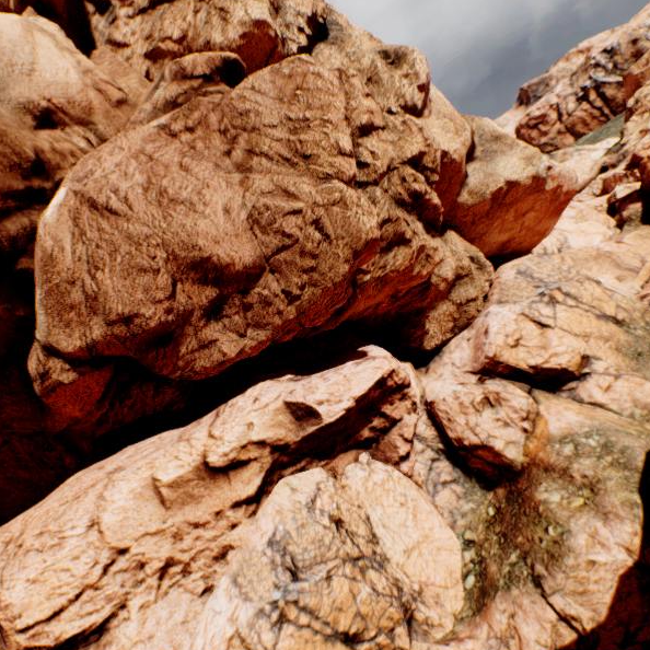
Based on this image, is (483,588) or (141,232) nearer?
(141,232)

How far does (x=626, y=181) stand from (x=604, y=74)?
6947 cm

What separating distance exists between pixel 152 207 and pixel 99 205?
4.52 feet

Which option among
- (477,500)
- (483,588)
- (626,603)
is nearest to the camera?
(626,603)

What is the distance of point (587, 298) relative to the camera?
1453cm

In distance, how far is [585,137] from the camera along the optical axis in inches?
2909

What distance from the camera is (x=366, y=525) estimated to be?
11.9 m

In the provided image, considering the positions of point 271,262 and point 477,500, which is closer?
point 271,262

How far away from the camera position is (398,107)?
13.8 metres

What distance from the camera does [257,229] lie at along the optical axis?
32.8 feet

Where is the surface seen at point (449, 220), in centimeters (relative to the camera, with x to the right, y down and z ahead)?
(591, -496, 1661)

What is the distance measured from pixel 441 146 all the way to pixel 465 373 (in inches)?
370

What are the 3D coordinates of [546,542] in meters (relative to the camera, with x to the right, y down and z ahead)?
(6.66, 6.53, 10.34)

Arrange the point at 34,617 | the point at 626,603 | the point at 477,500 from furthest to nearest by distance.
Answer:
the point at 477,500 → the point at 626,603 → the point at 34,617

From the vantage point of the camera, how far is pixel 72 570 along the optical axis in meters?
8.02

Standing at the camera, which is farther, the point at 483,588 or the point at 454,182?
the point at 454,182

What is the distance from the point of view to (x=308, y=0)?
50.8ft

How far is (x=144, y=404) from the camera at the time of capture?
12.6m

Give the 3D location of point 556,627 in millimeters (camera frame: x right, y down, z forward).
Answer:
(6416, 8384, 9496)

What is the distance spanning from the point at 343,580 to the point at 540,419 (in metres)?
8.76

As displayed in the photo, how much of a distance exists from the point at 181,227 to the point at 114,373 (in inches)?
213

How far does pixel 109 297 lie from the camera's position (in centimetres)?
936

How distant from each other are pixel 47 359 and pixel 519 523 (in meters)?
15.6
